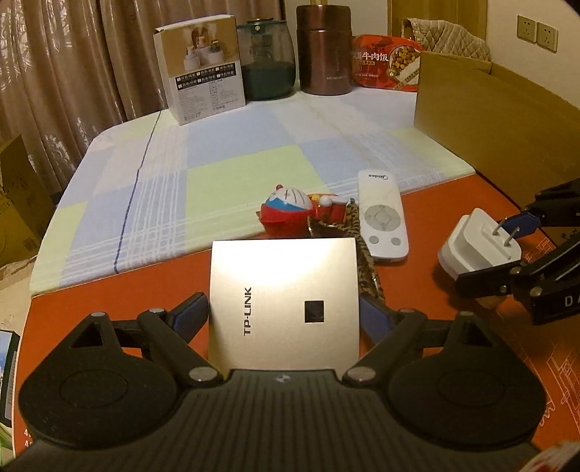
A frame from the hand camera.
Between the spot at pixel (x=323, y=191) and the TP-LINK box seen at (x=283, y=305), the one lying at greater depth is the spot at pixel (x=323, y=191).
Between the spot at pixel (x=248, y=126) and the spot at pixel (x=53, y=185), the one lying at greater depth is the spot at pixel (x=53, y=185).
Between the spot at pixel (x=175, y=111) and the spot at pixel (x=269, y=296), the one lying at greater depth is the spot at pixel (x=175, y=111).
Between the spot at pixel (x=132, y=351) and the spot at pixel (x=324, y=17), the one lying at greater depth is the spot at pixel (x=324, y=17).
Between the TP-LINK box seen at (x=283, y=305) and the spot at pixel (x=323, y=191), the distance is 0.159 metres.
